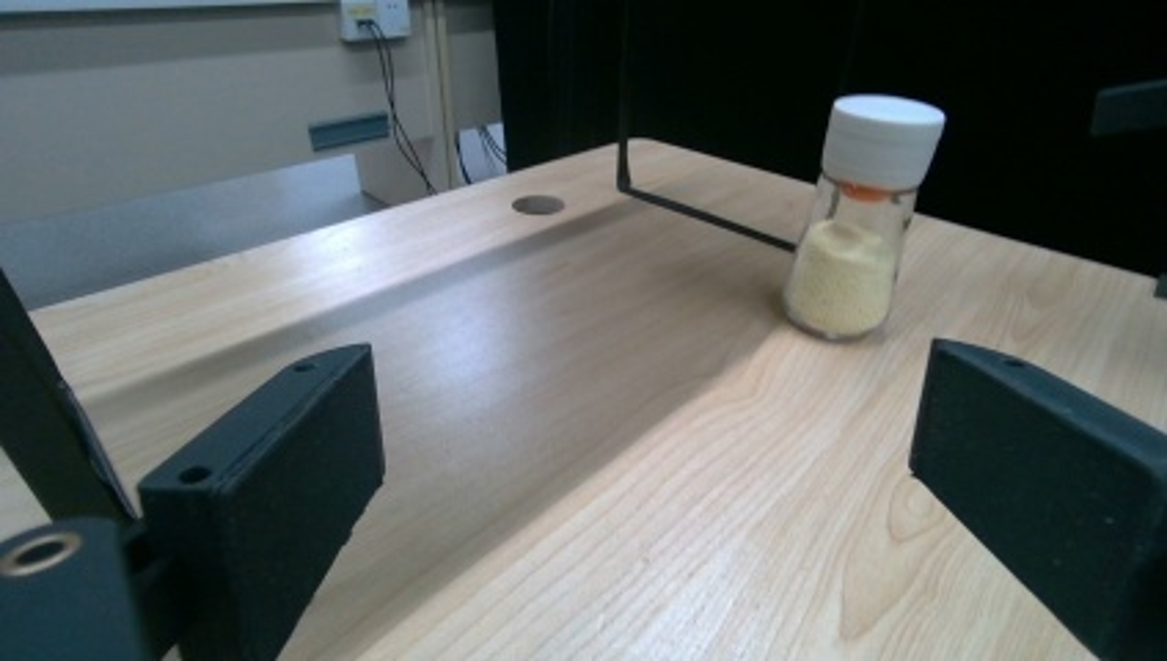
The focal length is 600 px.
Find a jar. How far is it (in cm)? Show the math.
Location: (862, 216)
Edge pixels: (830, 336), (894, 96)
Span in the image = √((894 − 830)² + (336 − 96)²) = 248 px
Physical span ≈ 13.7 cm
Distance = focal length × physical span / span in the image = 600 × 13.7 / 248 = 33.1 cm
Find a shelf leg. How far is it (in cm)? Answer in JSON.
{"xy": [623, 180], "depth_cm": 58.4}
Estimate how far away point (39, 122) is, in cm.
107.9
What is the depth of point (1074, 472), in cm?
6.8
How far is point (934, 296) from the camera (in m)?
0.425
